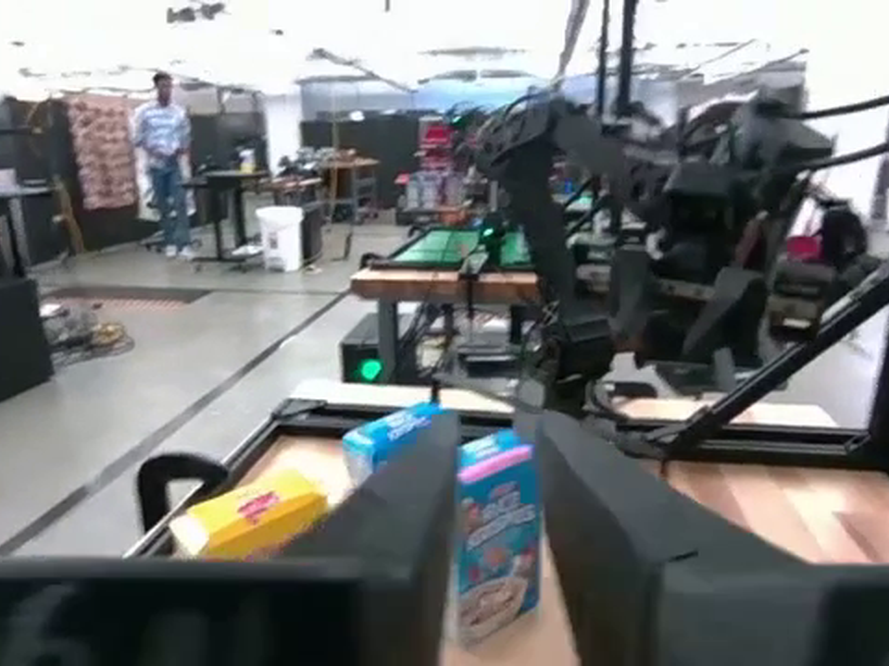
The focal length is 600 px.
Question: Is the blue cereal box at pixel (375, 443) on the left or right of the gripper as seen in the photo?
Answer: Left

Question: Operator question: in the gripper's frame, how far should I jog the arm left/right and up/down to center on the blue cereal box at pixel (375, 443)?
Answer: Left by 6.2 centimetres; down by 14.9 centimetres

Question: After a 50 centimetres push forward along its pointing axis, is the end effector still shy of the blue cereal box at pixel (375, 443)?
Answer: No

